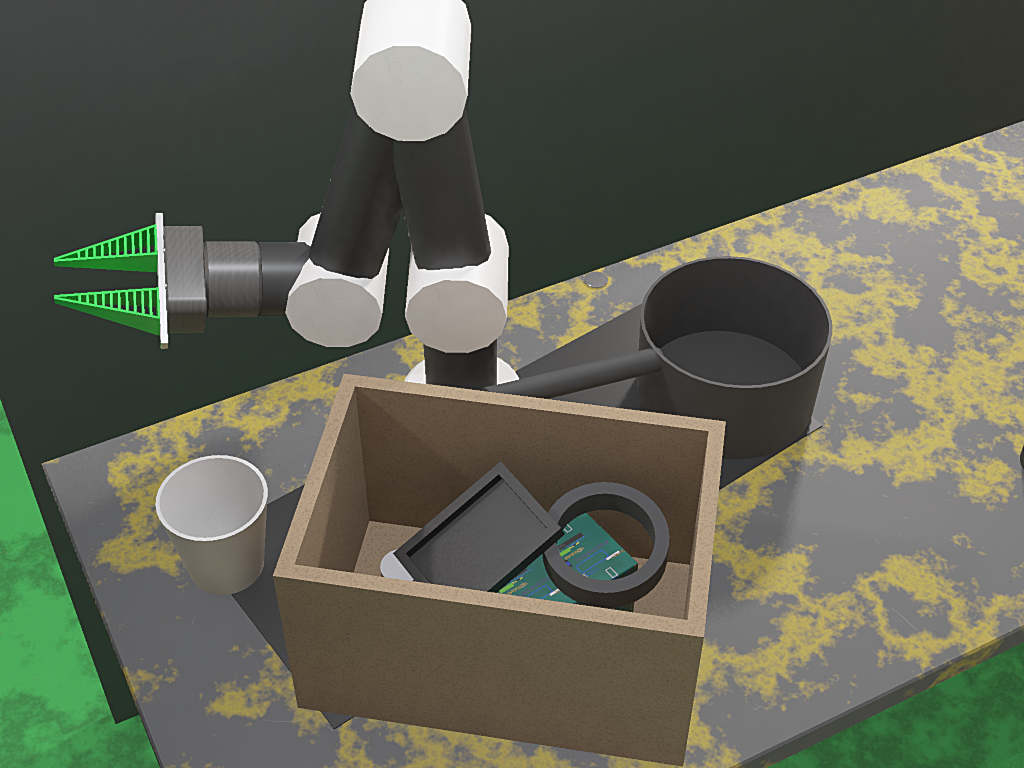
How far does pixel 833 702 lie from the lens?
1177 millimetres

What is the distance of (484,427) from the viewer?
118.5 centimetres

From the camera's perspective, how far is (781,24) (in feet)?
5.978

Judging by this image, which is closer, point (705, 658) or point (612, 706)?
point (612, 706)

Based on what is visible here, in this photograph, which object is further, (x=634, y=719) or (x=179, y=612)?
(x=179, y=612)

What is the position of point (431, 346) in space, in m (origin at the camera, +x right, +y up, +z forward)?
(-0.067, 0.031, 1.260)

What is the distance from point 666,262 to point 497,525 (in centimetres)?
47.3

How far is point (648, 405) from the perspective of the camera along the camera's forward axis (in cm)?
136.8

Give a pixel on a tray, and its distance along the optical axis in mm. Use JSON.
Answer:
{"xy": [481, 536], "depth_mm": 1160}

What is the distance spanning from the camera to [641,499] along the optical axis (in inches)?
45.81

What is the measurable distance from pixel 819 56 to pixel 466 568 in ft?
3.329

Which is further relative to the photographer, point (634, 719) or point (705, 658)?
point (705, 658)

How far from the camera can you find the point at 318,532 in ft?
3.661

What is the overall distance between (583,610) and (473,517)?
17.0cm

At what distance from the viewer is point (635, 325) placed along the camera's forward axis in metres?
1.470

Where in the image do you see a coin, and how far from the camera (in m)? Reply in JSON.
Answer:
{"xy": [596, 279], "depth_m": 1.516}

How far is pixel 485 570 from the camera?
1145 mm

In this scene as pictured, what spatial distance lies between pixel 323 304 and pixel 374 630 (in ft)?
1.097

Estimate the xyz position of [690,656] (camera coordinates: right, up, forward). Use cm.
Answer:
(12.2, -18.7, 103.2)
